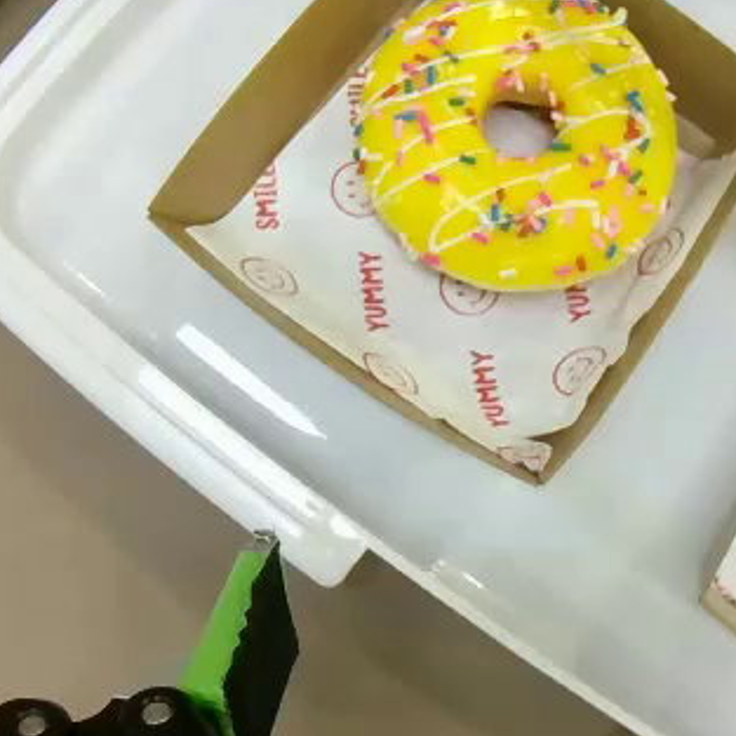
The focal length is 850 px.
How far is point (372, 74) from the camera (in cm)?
23.3
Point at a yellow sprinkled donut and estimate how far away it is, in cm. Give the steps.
Position in the image: (553, 219)
Opposite edges: (356, 136), (676, 136)
Apparent size = 676 - 356 = 320 px
Actual size ≈ 9.1 cm
Distance from the camera = focal length × actual size / apparent size = 850 × 9.1 / 320 = 24.2 cm
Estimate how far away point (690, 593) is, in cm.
24.5
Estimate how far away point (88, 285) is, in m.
0.24
